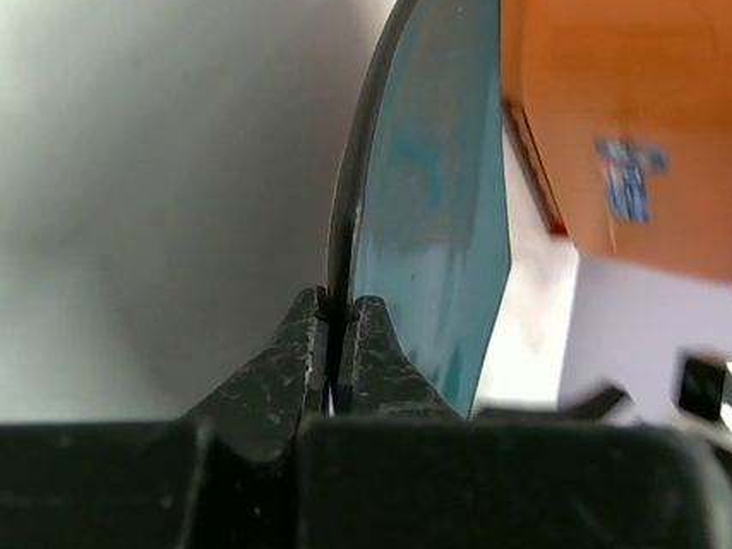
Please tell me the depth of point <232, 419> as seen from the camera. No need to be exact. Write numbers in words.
eighty millimetres

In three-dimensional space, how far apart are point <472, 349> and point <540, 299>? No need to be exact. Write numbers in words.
three hundred eighty millimetres

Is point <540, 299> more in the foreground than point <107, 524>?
no

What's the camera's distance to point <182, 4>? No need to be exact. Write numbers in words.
one hundred eighty-six millimetres

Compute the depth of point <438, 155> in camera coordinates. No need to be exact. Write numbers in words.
one hundred eighty-two millimetres

